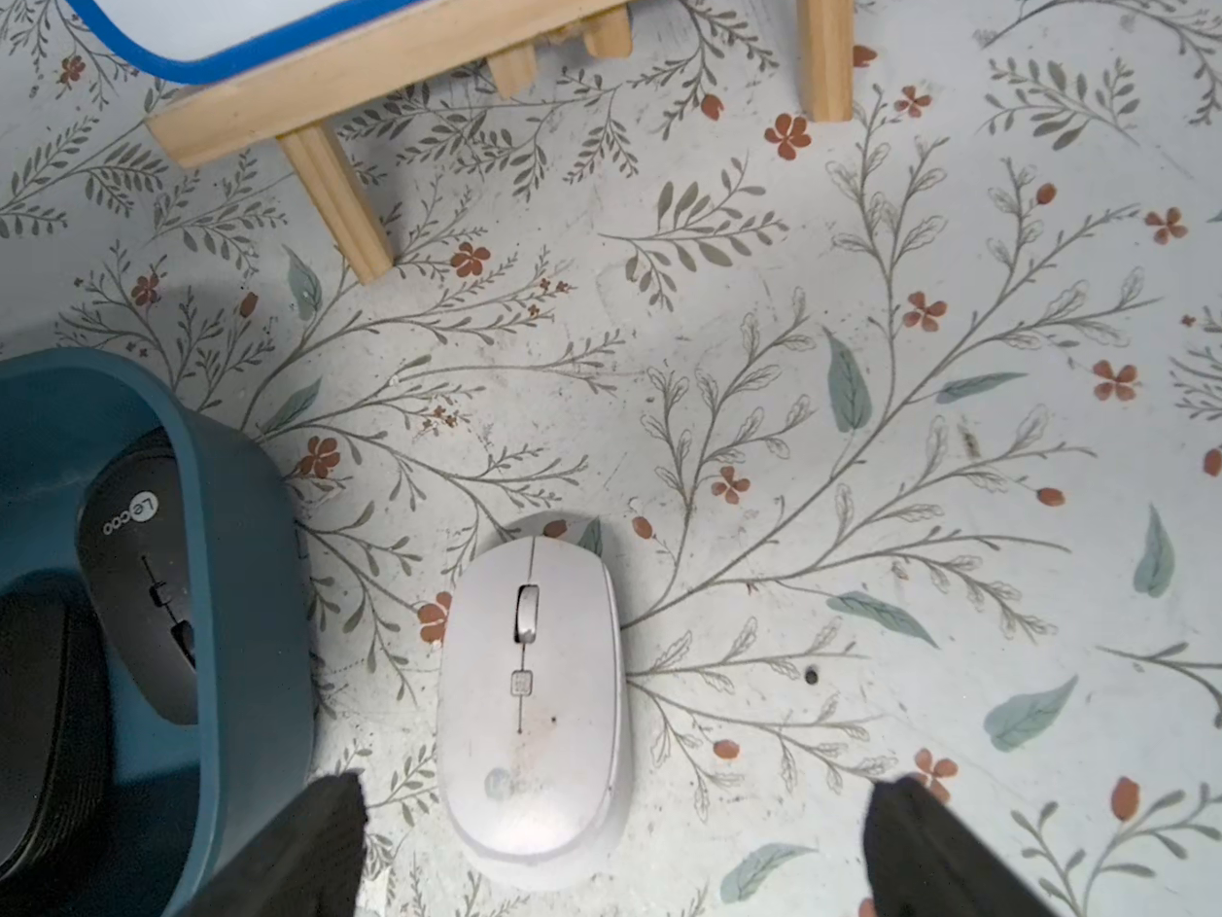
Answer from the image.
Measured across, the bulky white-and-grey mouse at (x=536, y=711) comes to 5.7 centimetres.
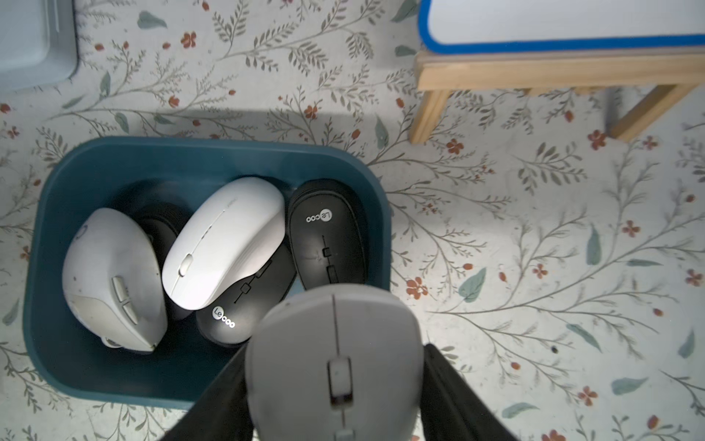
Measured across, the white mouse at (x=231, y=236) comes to 6.4 centimetres.
